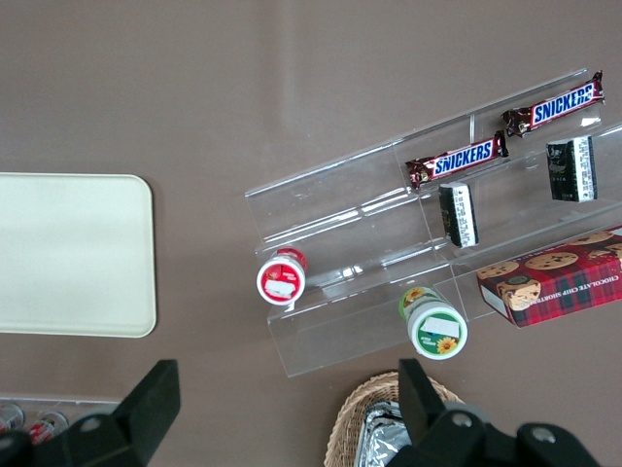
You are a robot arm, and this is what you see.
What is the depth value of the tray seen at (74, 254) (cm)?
61.6 cm
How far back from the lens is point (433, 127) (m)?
0.548 m
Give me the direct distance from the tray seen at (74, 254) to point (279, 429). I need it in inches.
17.0 in
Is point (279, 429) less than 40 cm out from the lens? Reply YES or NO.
NO
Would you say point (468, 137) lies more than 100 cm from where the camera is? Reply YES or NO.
NO
